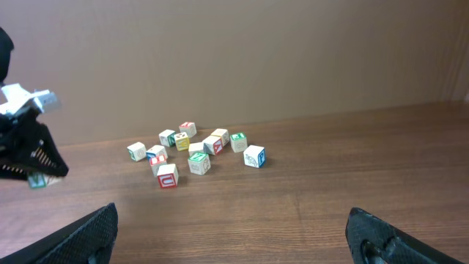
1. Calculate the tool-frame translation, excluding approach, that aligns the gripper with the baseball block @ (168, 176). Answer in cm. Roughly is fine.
11cm left / 18cm down
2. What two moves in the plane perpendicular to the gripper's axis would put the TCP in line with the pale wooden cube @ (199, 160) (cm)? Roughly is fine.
6cm left / 16cm down
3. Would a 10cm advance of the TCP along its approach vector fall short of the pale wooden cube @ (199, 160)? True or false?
true
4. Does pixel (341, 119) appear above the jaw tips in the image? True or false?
true
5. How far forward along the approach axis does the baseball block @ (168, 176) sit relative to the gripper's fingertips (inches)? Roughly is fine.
around 11in
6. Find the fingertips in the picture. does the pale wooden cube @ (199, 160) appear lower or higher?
higher
